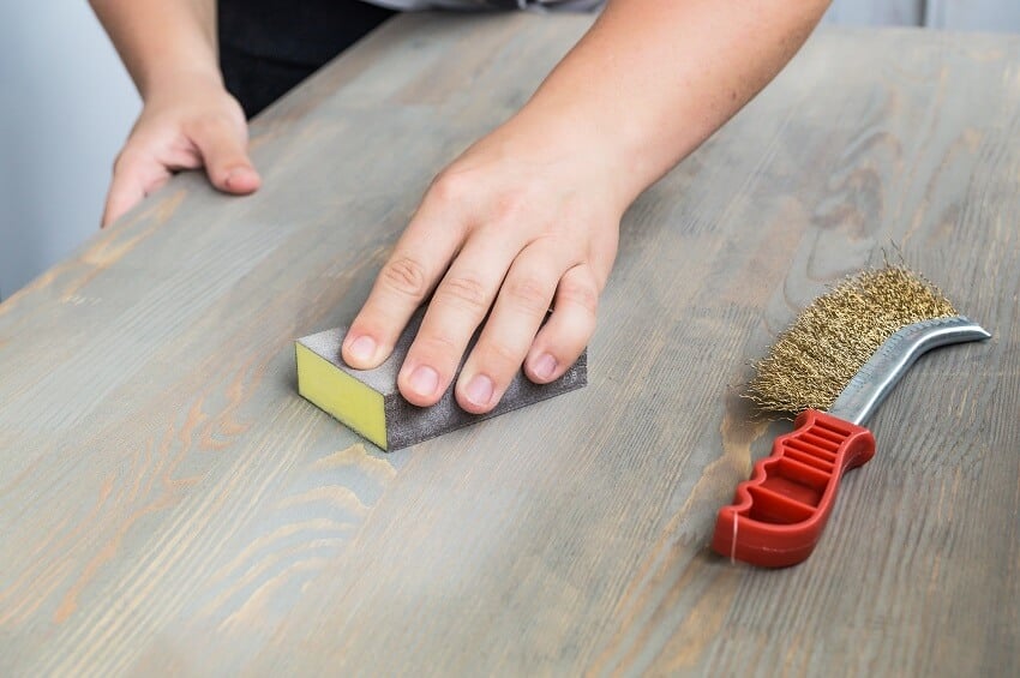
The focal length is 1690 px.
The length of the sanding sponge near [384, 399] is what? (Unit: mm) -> 106mm.
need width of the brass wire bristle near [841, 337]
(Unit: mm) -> 31mm.
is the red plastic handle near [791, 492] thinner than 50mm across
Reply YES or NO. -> YES.
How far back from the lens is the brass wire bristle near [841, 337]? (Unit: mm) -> 646mm.
